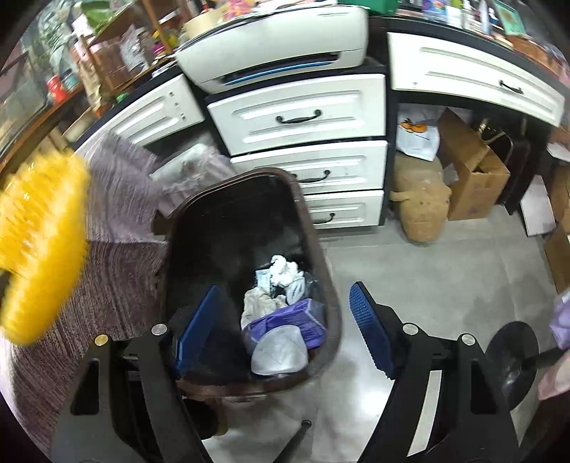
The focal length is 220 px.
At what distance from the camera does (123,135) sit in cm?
51.2

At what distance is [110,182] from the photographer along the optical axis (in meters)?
0.198

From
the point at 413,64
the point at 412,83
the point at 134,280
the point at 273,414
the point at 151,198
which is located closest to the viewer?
the point at 134,280

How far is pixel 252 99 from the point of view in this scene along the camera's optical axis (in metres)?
0.452

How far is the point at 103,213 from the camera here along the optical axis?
180 mm

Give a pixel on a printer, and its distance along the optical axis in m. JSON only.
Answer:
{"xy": [274, 46], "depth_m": 0.317}

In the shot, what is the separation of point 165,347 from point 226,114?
0.550 m

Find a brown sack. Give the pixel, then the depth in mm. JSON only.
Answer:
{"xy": [420, 199], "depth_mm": 622}

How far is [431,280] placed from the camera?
2.128 ft

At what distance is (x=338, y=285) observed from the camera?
0.740 m

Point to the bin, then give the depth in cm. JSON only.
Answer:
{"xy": [321, 256], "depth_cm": 21.9}

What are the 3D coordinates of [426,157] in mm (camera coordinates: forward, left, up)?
(637, -505, 260)

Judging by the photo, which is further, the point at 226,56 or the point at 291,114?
the point at 291,114

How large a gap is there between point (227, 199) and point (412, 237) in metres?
0.670

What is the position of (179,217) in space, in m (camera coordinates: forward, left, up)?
(0.321, 0.171, 0.020)

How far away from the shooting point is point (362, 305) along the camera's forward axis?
0.328 ft

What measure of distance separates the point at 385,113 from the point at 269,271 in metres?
0.484

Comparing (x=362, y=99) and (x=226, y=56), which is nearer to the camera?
(x=226, y=56)

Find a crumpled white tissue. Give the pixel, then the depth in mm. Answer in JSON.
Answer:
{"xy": [283, 271], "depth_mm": 484}

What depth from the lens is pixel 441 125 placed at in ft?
2.196

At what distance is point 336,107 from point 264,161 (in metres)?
0.250
